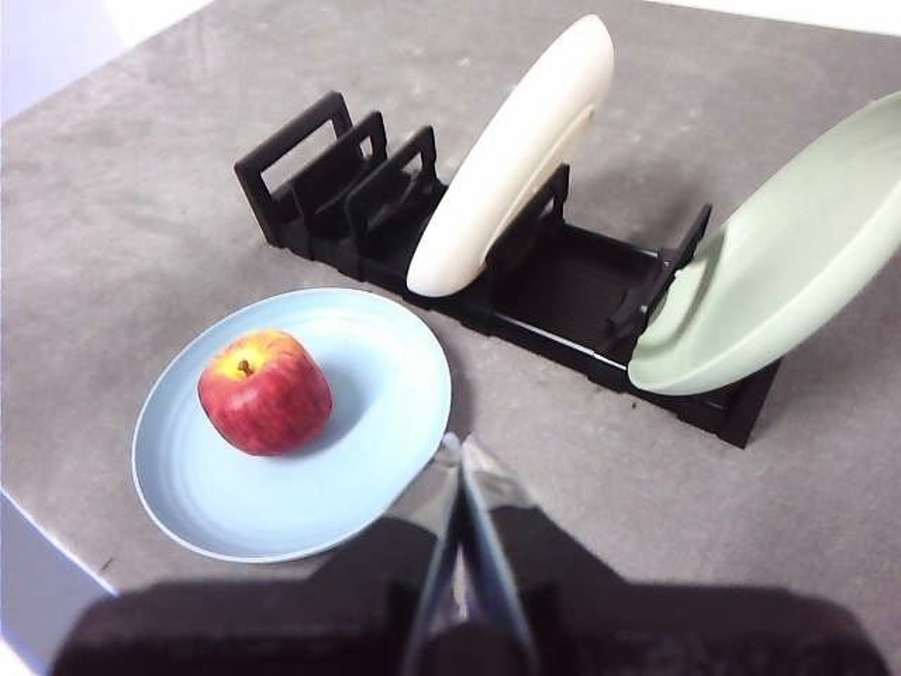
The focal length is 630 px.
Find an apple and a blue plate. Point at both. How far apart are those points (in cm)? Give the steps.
Apple: pixel (263, 393), depth ~ 34.8 cm
Blue plate: pixel (232, 506), depth ~ 37.8 cm
Difference across the image ~ 7.5 cm
Depth difference = 37.8 - 34.8 = 3.0 cm
Distance = sqrt(difference across the image**2 + depth difference**2) = sqrt(7.5**2 + 3.0**2) = 8.1 cm
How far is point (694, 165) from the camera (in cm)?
54.2
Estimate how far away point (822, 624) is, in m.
0.05
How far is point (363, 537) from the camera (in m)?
0.09
